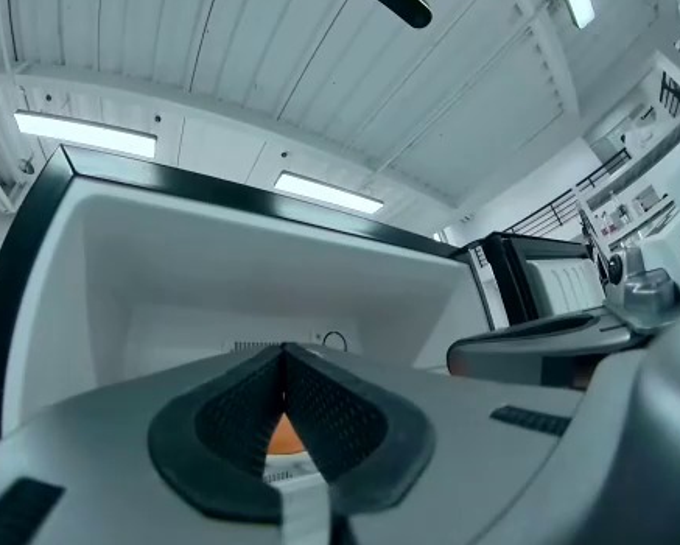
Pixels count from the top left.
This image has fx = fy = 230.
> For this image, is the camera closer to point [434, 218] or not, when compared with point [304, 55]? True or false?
False
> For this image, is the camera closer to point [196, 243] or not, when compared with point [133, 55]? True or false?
True
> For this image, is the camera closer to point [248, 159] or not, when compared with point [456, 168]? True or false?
True
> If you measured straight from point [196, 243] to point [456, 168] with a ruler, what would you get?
Around 3.50 m
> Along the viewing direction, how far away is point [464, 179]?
Around 3.18 m
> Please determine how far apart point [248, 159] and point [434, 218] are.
Around 2.98 m
